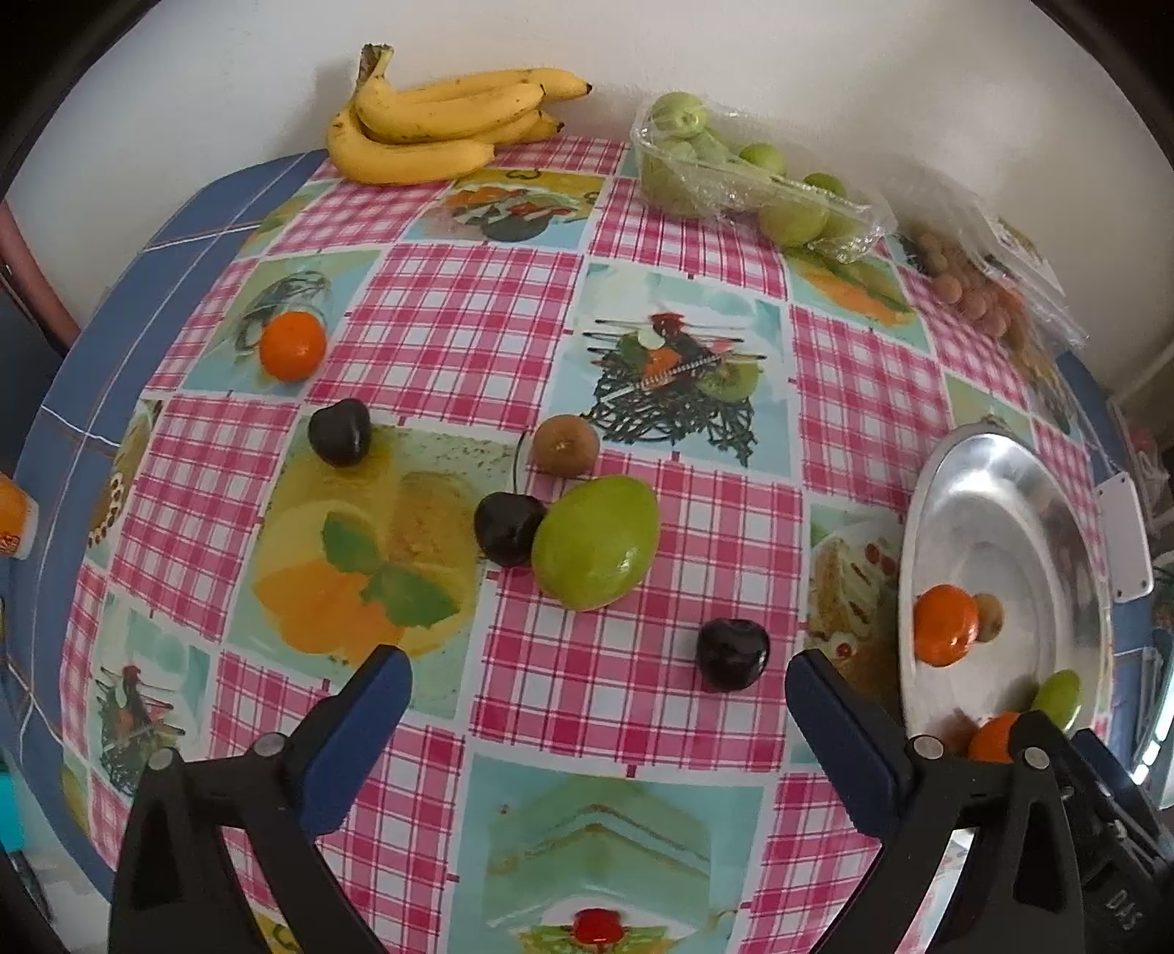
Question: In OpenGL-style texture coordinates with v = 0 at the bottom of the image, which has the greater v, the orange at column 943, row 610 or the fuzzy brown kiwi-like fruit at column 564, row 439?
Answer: The fuzzy brown kiwi-like fruit

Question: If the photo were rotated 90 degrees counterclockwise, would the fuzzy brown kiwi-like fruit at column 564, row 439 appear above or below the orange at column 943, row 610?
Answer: Below

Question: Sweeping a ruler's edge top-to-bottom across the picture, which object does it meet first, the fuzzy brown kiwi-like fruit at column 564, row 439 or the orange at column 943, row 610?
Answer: The fuzzy brown kiwi-like fruit

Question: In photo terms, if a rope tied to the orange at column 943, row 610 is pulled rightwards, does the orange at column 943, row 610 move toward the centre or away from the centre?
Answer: Away from the centre

